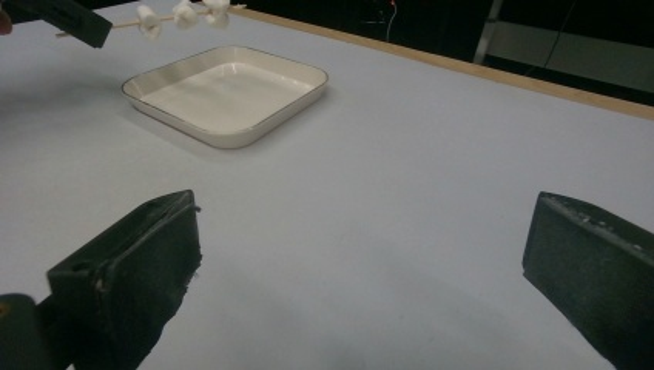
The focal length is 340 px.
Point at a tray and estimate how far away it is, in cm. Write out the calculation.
Location: (232, 90)
Edge pixels: (160, 120), (313, 68)
Apparent size = sqrt((313 - 160)^2 + (120 - 68)^2) = 162 px
True size ≈ 15.6 cm
Depth = focal length * true size / apparent size = 340 * 15.6 / 162 = 32.7 cm
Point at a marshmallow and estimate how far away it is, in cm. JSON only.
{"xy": [148, 19], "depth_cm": 26.6}
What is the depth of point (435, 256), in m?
0.193
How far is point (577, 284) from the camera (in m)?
0.073
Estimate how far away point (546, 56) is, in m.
1.481
